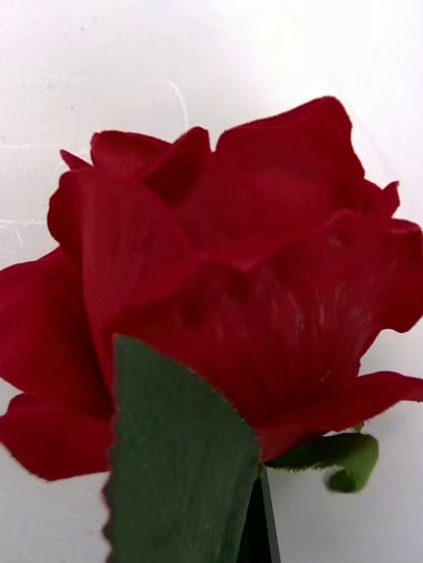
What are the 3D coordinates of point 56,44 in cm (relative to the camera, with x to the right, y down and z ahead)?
(-4.8, -7.4, 12.4)

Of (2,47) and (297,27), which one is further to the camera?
(297,27)

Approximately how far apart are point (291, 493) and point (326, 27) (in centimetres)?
15.9

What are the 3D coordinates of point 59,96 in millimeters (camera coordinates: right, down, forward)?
(-46, -56, 121)

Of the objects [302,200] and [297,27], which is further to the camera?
[297,27]

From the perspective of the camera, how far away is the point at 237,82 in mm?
135

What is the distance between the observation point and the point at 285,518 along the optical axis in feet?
0.374

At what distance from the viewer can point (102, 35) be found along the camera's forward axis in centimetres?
12.8

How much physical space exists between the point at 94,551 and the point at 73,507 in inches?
0.46

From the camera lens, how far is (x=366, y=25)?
0.151 meters

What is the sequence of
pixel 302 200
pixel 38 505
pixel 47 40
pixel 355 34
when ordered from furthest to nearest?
pixel 355 34 > pixel 47 40 > pixel 38 505 > pixel 302 200

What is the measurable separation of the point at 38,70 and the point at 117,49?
0.084 feet

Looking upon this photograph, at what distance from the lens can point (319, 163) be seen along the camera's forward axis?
8.1 cm

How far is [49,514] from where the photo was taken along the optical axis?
0.103 m

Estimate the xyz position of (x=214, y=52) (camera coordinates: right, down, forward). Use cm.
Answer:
(0.1, -7.8, 13.5)

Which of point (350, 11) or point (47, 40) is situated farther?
point (350, 11)

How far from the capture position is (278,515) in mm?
114

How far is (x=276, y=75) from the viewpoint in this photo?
5.47 inches

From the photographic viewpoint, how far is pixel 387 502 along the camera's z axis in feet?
0.395

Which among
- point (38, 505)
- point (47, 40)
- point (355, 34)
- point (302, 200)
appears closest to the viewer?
point (302, 200)

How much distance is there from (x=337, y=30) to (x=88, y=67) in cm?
9.3

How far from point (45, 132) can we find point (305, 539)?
138 millimetres

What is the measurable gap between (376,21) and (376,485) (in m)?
0.166
